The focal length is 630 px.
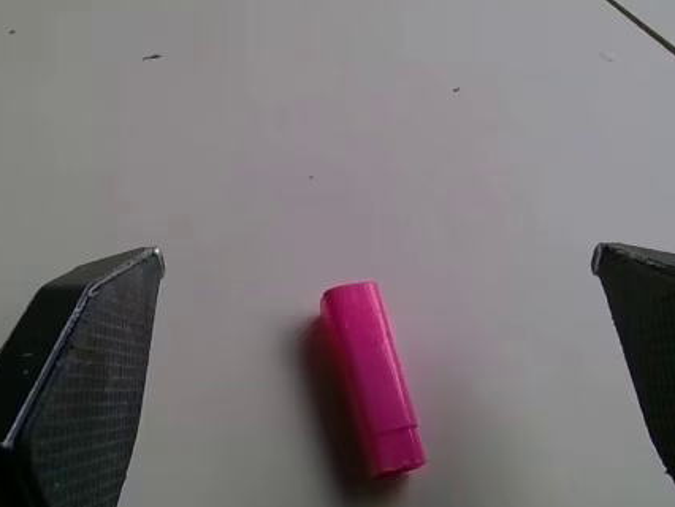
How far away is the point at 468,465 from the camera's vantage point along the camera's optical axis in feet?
0.38

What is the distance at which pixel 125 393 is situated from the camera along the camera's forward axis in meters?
0.08

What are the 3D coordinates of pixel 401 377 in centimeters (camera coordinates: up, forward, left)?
(-2.3, 11.7, -1.2)

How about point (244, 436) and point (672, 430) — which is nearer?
point (672, 430)

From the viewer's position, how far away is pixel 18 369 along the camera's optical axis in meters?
0.06

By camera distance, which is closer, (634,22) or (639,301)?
(639,301)

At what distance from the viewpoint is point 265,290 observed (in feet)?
0.43

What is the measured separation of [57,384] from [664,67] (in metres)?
0.20

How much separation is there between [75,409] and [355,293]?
66 millimetres

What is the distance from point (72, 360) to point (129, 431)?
0.02 meters

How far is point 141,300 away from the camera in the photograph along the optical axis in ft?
0.30

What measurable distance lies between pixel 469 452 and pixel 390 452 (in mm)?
16

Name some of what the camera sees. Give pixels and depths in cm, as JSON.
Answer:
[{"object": "cap", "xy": [373, 400], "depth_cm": 11.4}]

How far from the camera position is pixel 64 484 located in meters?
0.06

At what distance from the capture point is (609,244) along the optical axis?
10.2 cm

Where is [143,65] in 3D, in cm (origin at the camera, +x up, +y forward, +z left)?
(5.1, 16.5, 5.3)

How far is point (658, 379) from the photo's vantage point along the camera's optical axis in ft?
0.29

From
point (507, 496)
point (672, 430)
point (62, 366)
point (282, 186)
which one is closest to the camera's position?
point (62, 366)
